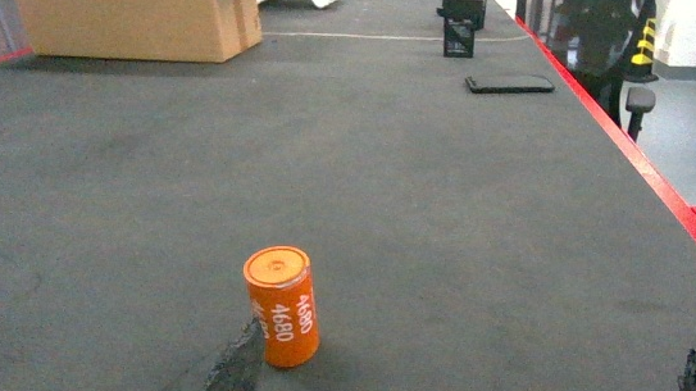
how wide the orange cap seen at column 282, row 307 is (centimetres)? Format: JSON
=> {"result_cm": 4.1}
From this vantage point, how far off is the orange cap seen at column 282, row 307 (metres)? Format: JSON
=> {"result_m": 0.351}
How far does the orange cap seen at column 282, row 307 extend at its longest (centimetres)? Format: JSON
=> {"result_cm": 9.1}
